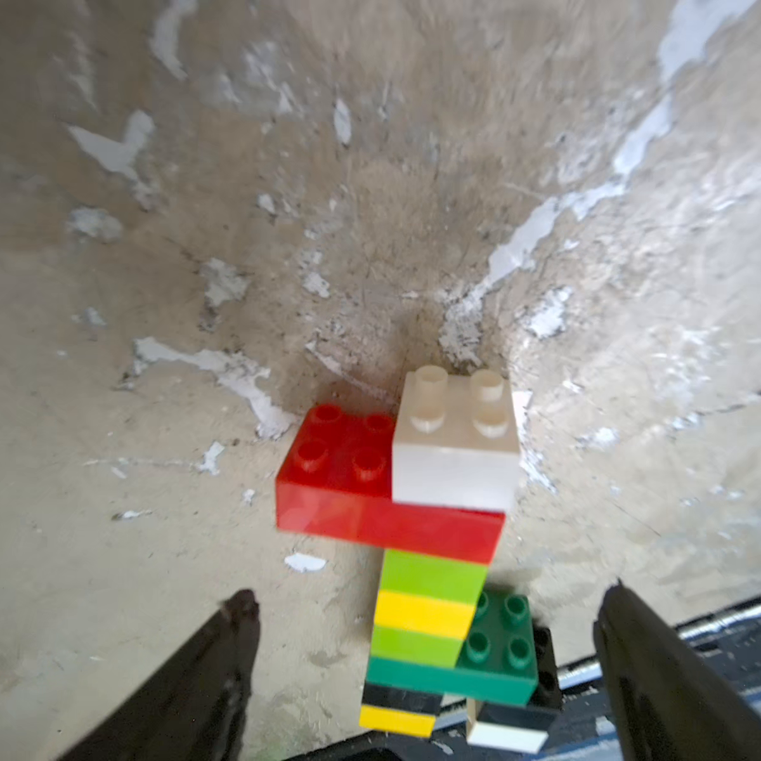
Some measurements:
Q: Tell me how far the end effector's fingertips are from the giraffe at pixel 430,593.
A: 4.3 centimetres
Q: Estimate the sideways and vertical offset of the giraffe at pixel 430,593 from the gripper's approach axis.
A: 0.3 centimetres to the left and 3.2 centimetres down
